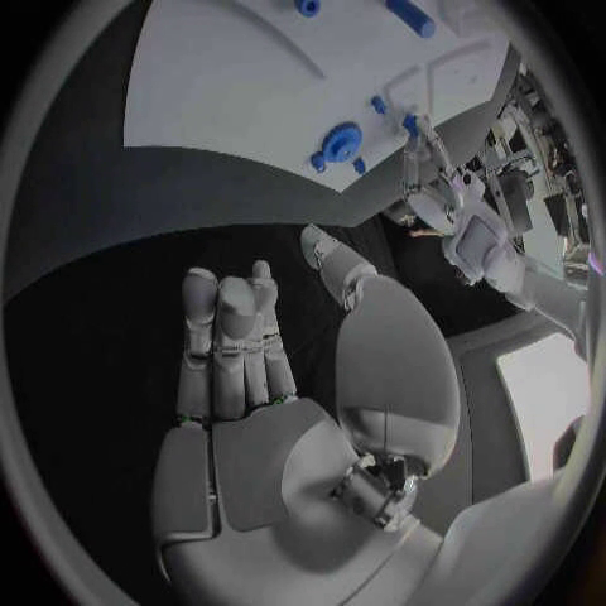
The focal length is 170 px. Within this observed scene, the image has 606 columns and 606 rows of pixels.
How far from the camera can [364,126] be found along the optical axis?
0.599 feet

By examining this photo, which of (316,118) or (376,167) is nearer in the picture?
(316,118)

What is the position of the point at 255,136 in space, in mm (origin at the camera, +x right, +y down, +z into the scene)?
(-46, -142, 147)

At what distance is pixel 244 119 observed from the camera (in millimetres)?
121

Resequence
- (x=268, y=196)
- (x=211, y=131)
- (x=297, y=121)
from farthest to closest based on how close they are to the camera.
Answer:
(x=268, y=196), (x=297, y=121), (x=211, y=131)

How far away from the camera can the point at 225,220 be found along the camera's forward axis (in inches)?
10.93

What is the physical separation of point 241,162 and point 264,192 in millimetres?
87

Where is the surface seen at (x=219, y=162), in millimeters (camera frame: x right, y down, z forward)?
(-90, -127, 157)

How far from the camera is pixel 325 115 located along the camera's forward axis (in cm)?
15.1

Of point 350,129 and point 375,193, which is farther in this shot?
point 375,193

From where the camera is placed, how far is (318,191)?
0.336m

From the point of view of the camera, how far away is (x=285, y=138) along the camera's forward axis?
166 millimetres

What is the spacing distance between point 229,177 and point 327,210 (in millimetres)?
335

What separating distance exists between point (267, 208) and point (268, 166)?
114 mm

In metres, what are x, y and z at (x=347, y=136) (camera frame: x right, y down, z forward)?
(0.065, -0.174, 0.179)

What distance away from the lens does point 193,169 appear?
5.74 inches

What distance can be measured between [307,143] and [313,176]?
0.082 m

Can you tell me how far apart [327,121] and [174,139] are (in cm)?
16.8

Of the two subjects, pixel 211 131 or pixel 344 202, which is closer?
pixel 211 131

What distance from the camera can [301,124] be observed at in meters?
0.154

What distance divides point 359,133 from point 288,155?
0.100 meters

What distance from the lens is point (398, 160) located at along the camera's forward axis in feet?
1.024

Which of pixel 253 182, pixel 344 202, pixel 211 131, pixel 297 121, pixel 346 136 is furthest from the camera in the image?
pixel 344 202
